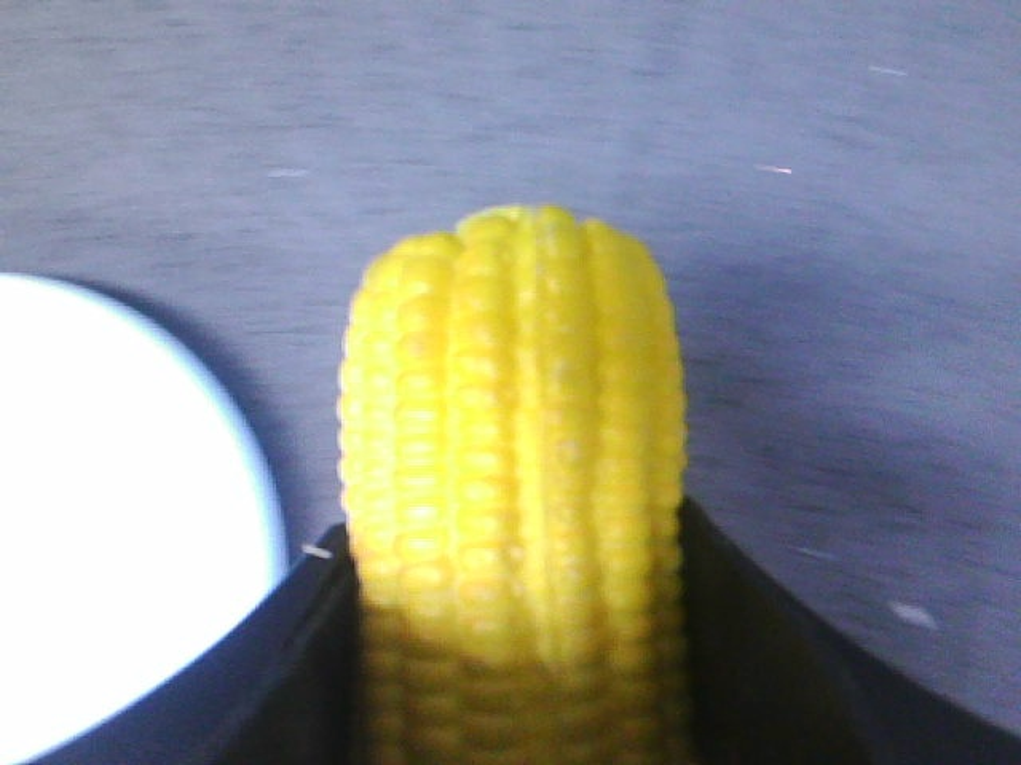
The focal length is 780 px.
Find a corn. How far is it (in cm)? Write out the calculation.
Pixel: (512, 405)
Edges: (344, 487), (680, 485)
Size in pixels = √((680 - 344)² + (487 - 485)²) = 336 px
True size ≈ 4.4 cm
Depth = focal length · true size / size in pixels = 780 · 4.4 / 336 = 10.2 cm
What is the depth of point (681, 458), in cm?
10.6
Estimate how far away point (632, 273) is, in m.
0.105
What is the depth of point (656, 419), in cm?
10.2
